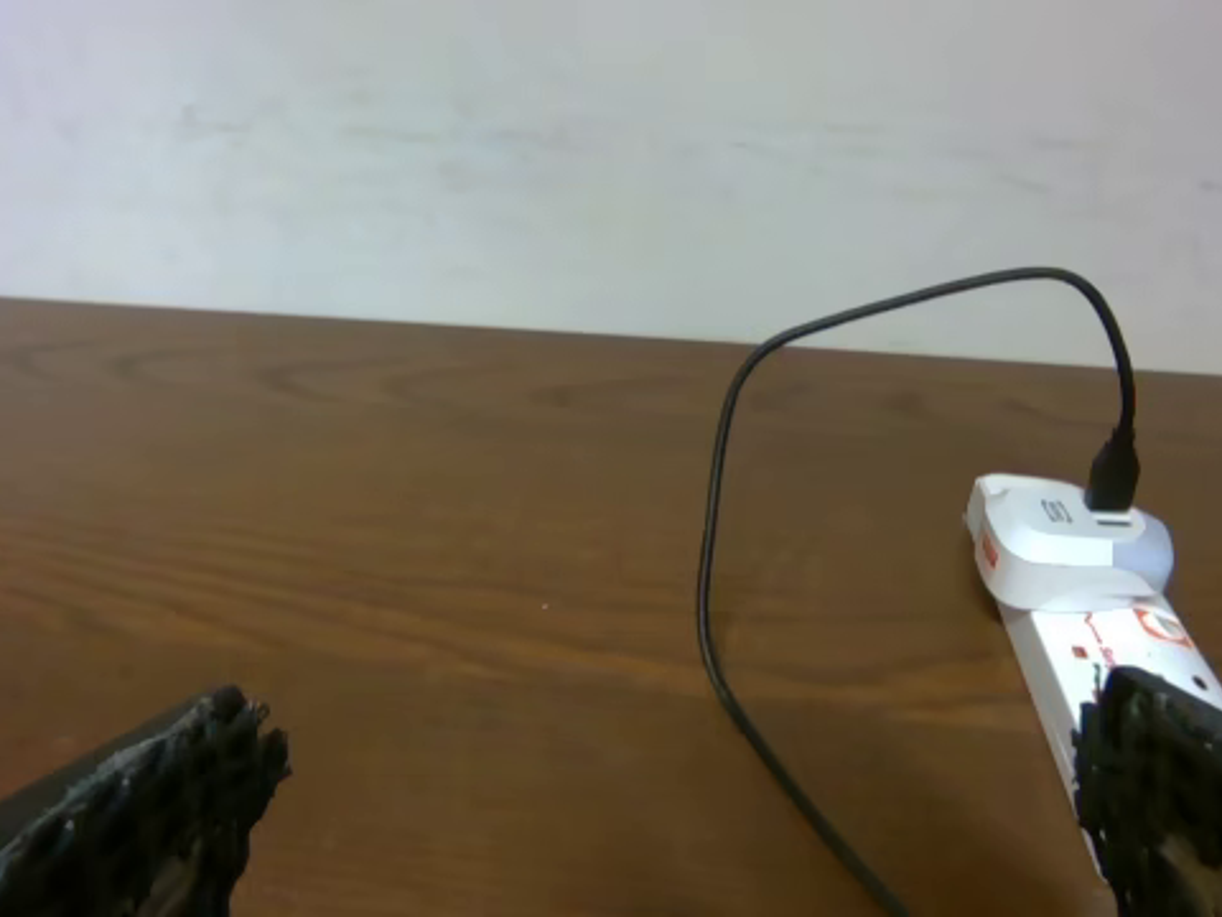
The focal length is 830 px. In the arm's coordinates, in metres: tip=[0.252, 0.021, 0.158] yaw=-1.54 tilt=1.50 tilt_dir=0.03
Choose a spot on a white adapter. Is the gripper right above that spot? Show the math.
White adapter: pixel (1075, 564)
Where the gripper would land: below the picture
Offset right in the picture ~ 0.164 m
Offset up in the picture ~ 0.201 m
Picture right, in the arm's axes = (cos(yaw), sin(yaw)) = (cos(-1.54), sin(-1.54)) = (0.031, -1.000)
Picture up, in the arm's axes = (-sin(yaw), cos(yaw)) = (1.000, 0.031)
Move = offset right * picture right + offset up * picture up = 0.164 * (0.031, -1.000) + 0.201 * (1.000, 0.031) = (0.206, -0.158) m
Goal = tip + move = (0.252, 0.021) + (0.206, -0.158) = (0.458, -0.137) m
Length of the move = sqrt(0.206**2 + (-0.158)**2) = 0.260 m
Lined up (within 0.02 m)? 0.260 >= 0.02, so no
